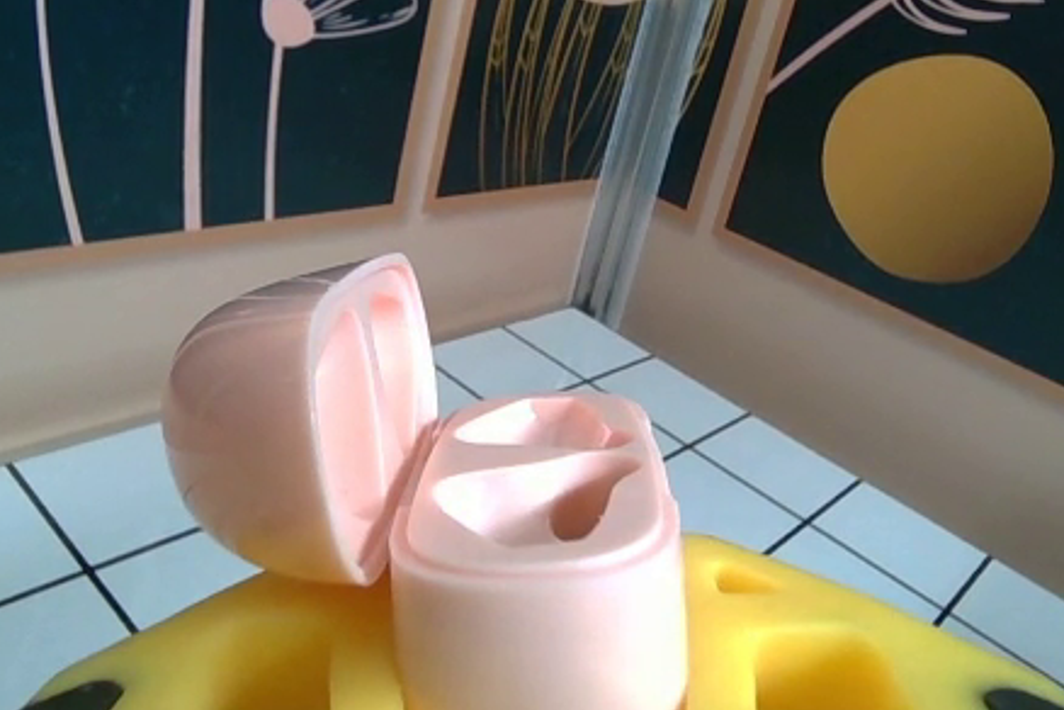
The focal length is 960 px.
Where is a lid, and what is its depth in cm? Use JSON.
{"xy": [297, 417], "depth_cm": 6.6}
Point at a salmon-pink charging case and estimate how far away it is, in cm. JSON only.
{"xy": [521, 516], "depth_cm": 7.6}
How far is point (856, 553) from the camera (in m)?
0.635
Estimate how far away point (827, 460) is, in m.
0.740
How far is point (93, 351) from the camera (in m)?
0.579
